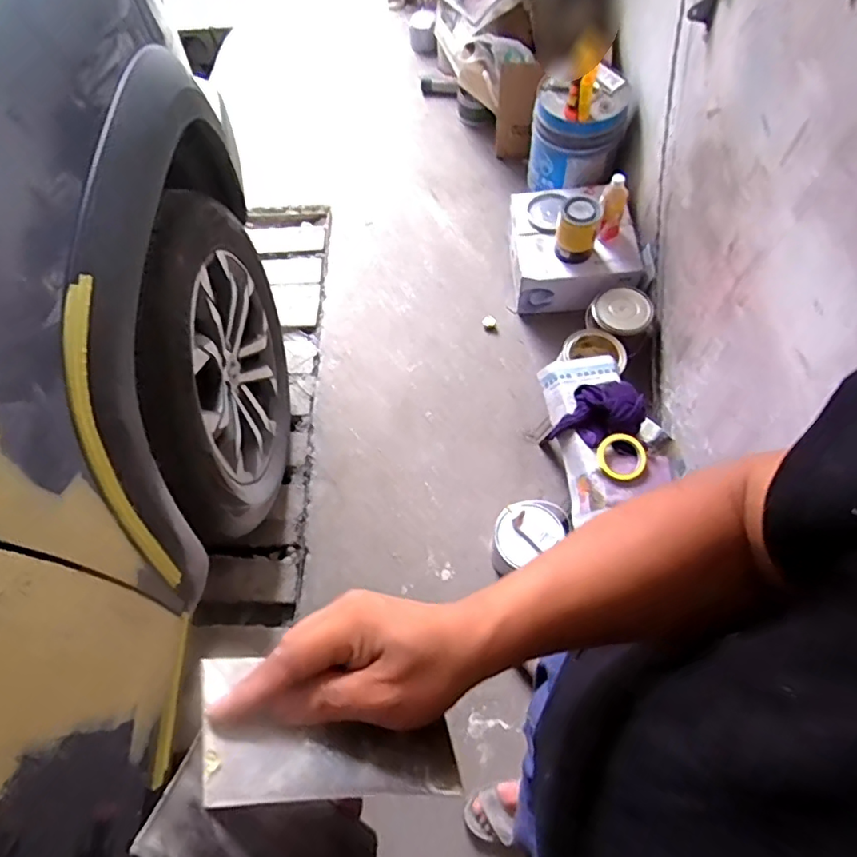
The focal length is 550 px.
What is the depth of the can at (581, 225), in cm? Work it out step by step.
Endpoints: (585, 195), (570, 264)
Physical size ≈ 19.2 cm
Apparent size = √((585 − 570)² + (264 − 195)²) = 71 px
Depth = focal length × physical size ÷ apparent size = 550 × 19.2 ÷ 71 = 148.7 cm
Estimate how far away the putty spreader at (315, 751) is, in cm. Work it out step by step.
Endpoints: (202, 738), (446, 724)
Physical size ≈ 12.8 cm
Apparent size = √((446 − 202)² + (738 − 724)²) = 244 px
Depth = focal length × physical size ÷ apparent size = 550 × 12.8 ÷ 244 = 28.9 cm
